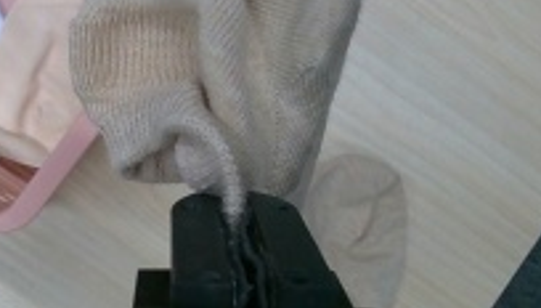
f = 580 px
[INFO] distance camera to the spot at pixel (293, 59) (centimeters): 12
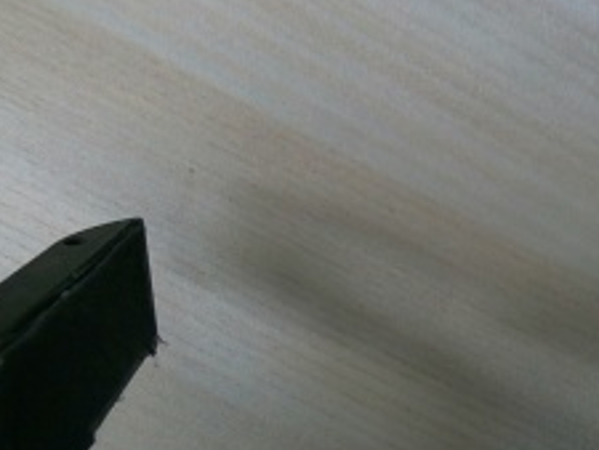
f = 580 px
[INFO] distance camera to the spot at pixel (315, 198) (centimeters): 11
